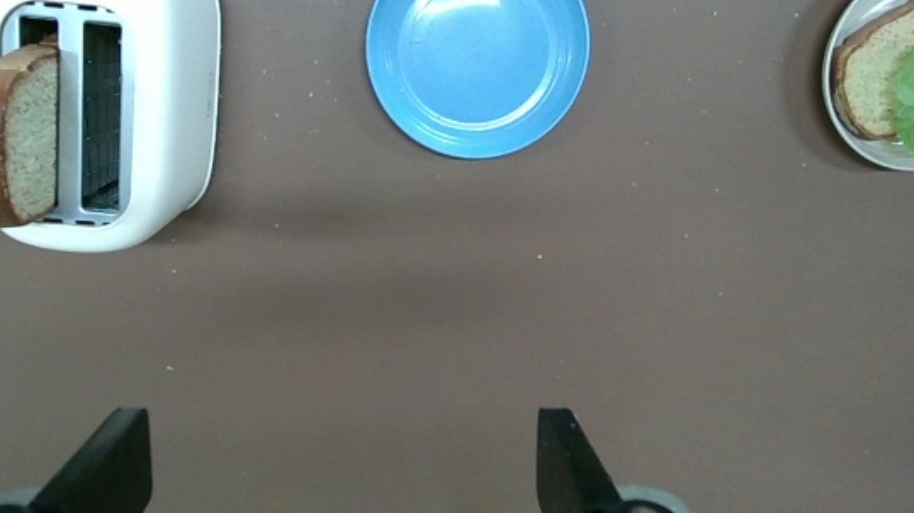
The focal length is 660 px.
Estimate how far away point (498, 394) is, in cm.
67.4
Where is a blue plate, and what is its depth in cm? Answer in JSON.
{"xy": [478, 26], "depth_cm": 59.6}
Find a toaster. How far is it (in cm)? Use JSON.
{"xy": [131, 9], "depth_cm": 43.2}
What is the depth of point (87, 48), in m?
0.445
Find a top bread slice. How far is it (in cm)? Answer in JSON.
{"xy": [14, 94], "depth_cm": 37.9}
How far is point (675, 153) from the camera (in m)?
0.634
